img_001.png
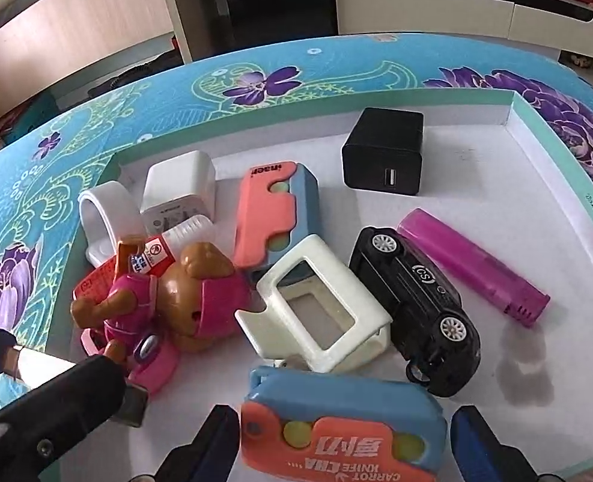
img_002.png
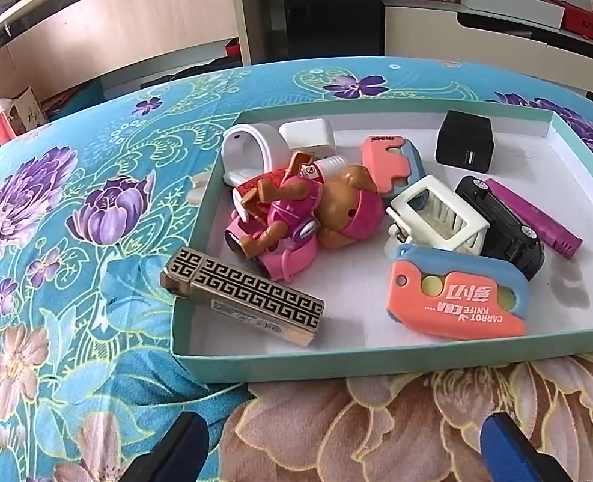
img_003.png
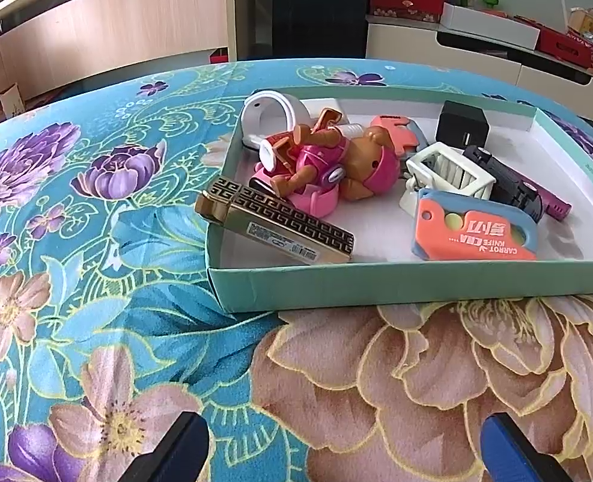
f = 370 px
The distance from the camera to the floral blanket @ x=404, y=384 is 14.3 cm.
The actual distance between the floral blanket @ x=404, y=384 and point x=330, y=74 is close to 37.8 cm.
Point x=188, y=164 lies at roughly 28.4 cm from the camera.
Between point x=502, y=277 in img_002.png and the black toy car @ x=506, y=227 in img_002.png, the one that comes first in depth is point x=502, y=277 in img_002.png.
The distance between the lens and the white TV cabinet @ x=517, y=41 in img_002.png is 107.9 cm.
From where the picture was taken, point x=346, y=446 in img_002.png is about 14.2 cm away.
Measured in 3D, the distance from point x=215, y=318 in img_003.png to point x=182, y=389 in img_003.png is 4.0 cm.
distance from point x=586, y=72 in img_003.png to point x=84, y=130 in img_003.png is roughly 185.7 cm
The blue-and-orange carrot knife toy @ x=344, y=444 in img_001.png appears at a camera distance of 10.3 cm.
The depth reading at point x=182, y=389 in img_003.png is 14.7 cm.
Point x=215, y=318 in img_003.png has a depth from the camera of 17.6 cm.
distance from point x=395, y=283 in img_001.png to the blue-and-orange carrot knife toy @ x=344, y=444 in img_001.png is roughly 6.2 cm
